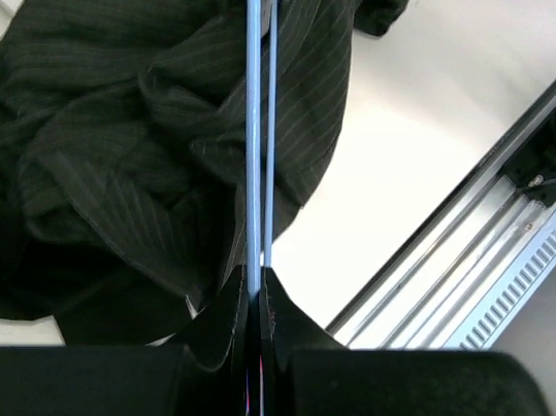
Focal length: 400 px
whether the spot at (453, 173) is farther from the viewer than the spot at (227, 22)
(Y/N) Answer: Y
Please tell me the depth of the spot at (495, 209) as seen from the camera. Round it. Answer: ~46 cm
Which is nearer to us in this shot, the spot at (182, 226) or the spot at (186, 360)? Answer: the spot at (186, 360)
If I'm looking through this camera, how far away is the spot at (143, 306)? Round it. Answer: ~37 cm
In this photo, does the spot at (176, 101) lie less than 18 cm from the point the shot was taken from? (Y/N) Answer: N
